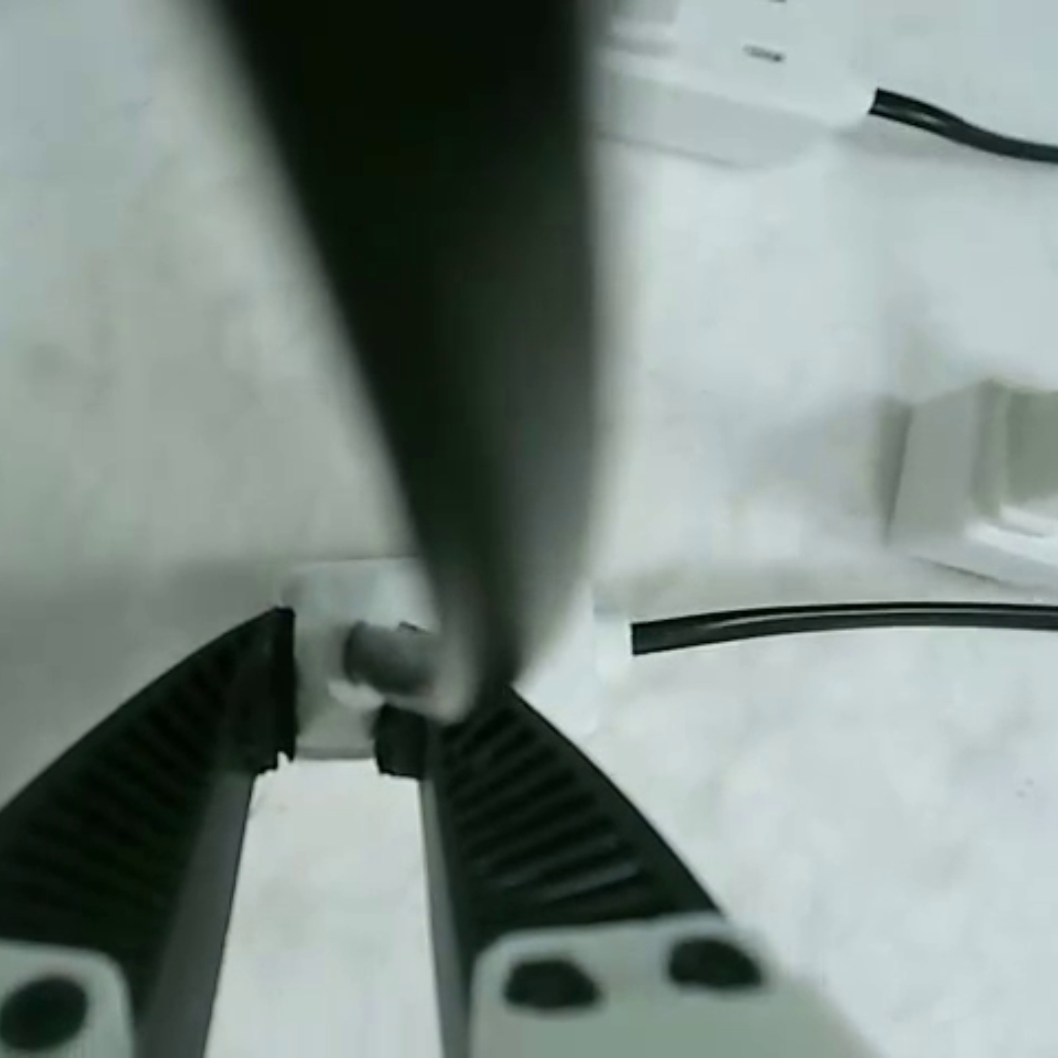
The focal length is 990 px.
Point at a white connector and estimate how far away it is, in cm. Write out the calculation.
Position in the image: (739, 82)
Edges: (598, 82), (869, 82)
Span in pixels = 869 - 598 = 271 px
True span ≈ 4.9 cm
Distance from the camera = focal length · true span / span in pixels = 990 · 4.9 / 271 = 17.9 cm
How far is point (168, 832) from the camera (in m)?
0.094
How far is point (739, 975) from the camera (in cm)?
7.7
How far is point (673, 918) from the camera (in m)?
0.083
